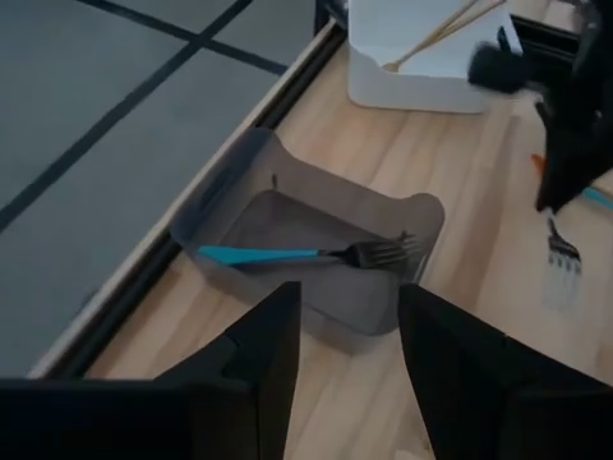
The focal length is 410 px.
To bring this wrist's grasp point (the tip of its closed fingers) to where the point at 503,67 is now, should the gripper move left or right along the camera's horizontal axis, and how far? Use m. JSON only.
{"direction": "right", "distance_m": 0.107}

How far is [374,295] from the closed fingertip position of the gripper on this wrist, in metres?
0.281

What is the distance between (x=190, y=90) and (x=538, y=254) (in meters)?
1.644

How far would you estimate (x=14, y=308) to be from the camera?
124.1cm

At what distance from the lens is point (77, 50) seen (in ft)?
6.141

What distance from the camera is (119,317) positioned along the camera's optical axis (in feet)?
1.172

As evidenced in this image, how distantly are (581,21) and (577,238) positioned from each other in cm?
40.0

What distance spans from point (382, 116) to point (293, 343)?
46.1 centimetres

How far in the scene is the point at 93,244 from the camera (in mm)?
1357

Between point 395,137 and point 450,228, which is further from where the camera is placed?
point 395,137

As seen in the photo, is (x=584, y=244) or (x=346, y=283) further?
(x=584, y=244)

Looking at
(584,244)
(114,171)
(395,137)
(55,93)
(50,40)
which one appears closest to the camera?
(584,244)

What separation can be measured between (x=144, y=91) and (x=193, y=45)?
353 mm

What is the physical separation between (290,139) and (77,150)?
4.530 ft

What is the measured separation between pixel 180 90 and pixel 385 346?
1.665 meters

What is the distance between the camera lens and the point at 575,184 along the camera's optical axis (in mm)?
282

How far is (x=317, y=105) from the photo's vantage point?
1.697 ft

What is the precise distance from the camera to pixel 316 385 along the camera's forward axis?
34.0cm

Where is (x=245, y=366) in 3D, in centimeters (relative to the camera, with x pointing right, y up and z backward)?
(-0.9, -2.1, -6.3)

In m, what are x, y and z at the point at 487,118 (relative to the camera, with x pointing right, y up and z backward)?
(0.227, 0.140, -0.511)

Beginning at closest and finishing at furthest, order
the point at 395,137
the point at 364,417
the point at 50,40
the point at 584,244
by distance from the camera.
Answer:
the point at 364,417 < the point at 584,244 < the point at 395,137 < the point at 50,40

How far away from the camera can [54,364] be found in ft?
1.083

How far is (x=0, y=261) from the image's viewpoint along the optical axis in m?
1.321

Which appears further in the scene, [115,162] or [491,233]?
[115,162]

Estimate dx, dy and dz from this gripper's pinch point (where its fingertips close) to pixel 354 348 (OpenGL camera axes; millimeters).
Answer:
(28, -82, -248)

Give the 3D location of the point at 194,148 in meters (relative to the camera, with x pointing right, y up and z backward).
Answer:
(-0.423, 0.307, -1.581)

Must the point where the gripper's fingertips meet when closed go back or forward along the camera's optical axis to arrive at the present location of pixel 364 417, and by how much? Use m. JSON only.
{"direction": "forward", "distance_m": 0.218}
